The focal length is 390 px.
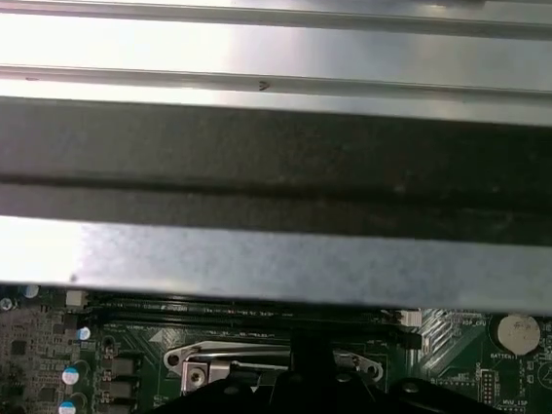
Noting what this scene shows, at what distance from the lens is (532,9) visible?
0.714 feet

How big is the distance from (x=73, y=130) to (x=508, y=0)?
0.864 ft

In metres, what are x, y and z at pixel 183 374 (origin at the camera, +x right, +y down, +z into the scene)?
(-0.042, 0.077, 0.178)

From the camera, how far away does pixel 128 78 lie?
22.3 cm

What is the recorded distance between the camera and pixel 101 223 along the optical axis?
3.9cm

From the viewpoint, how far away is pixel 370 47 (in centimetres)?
21.9

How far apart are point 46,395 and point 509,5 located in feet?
1.055

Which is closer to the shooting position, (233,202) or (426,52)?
(233,202)

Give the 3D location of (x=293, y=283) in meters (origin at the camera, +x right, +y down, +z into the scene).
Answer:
(0.002, 0.008, 0.038)

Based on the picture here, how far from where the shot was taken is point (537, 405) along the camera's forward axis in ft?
0.579

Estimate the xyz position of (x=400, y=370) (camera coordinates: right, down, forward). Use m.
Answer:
(0.059, 0.077, 0.180)

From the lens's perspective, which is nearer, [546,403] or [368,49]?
[546,403]

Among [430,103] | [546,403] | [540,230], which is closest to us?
[540,230]

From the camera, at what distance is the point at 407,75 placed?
0.217 m

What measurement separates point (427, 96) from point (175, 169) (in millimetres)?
212

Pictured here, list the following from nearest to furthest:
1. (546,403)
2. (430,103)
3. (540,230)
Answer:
(540,230) → (546,403) → (430,103)

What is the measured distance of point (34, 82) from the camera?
22.2cm

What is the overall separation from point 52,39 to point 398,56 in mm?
200

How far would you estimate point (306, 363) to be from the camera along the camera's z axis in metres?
0.124

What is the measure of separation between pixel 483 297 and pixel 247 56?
0.210m

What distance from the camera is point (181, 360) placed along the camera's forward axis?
182 millimetres

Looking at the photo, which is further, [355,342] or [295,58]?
[295,58]

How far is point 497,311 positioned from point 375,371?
0.522 feet
